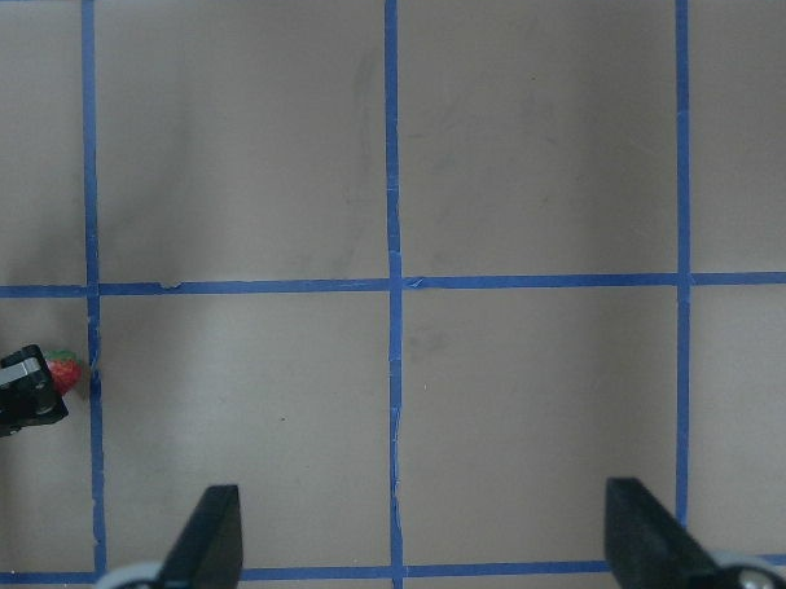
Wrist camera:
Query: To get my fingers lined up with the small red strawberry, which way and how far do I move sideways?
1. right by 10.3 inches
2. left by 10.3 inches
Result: 2.
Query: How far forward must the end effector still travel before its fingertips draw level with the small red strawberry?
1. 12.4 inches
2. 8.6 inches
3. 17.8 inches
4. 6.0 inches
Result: 1.
